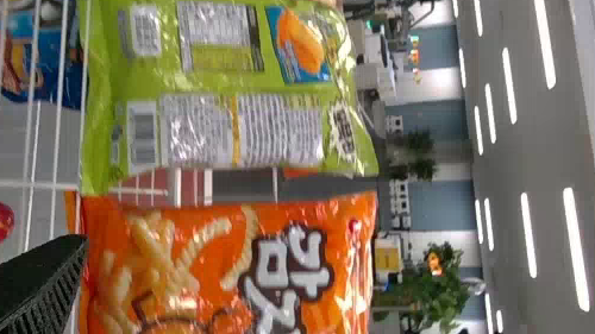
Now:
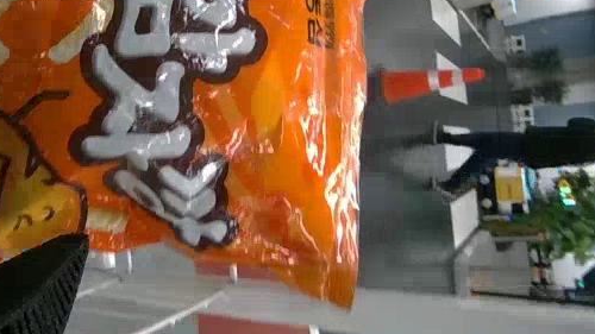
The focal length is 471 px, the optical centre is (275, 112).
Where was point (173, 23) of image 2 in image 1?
[287, 266]
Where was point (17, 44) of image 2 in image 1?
[203, 279]
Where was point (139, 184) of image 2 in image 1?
out of view
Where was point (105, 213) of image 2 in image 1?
out of view
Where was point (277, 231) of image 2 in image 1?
out of view
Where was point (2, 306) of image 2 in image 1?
on the gripper
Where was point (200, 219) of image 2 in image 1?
out of view
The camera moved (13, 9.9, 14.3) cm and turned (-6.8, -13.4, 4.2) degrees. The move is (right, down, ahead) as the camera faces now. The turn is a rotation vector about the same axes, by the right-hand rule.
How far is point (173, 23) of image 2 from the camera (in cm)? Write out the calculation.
In image 1: (287, 266)
Lens distortion: small
Without the rotation = (287, 266) rotated by (6.8, 13.4, -4.2) degrees = (407, 205)
Parallax in x = 407 − 173 = 234 px
Pixels from centre = 407 − 275 = 132 px
Depth = (focal length × move right − pixels from centre × move ahead) ÷ parallax = (471 × 13 − 132 × 14.3) ÷ 234 = (6123 − 1887.6) ÷ 234 = 4235.4 ÷ 234 = 18.1 cm
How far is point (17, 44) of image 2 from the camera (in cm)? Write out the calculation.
In image 1: (203, 279)
Lens distortion: small
Without the rotation = (203, 279) rotated by (6.8, 13.4, -4.2) degrees = (324, 218)
Parallax in x = 324 − 17 = 307 px
Pixels from centre = 324 − 275 = 49 px
Depth = (focal length × move right − pixels from centre × move ahead) ÷ parallax = (471 × 13 − 49 × 14.3) ÷ 307 = (6123 − 700.7) ÷ 307 = 5422.3 ÷ 307 = 17.7 cm
